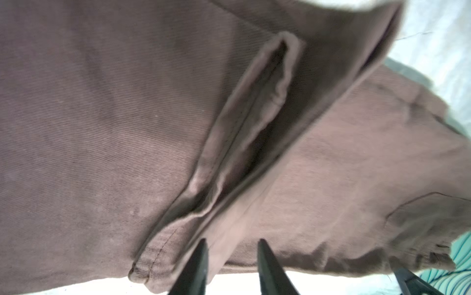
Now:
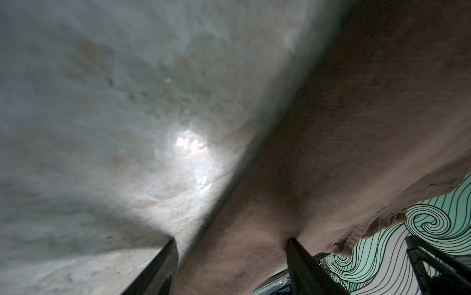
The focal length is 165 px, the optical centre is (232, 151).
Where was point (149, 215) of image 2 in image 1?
out of view
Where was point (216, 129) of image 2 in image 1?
out of view
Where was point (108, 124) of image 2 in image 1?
out of view
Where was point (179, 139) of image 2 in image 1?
out of view
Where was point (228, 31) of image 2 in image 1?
out of view
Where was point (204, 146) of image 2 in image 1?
out of view
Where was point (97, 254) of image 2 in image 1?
out of view
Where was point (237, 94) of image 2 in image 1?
out of view
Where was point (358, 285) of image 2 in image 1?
out of view
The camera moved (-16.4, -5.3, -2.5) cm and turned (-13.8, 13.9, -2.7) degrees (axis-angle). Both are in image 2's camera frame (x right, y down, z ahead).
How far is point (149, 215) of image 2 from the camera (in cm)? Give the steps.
In image 1: out of view, so can't triangulate
Depth ~ 7.2 cm
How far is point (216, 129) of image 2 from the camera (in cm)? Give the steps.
In image 1: out of view, so can't triangulate
Depth ~ 5.8 cm
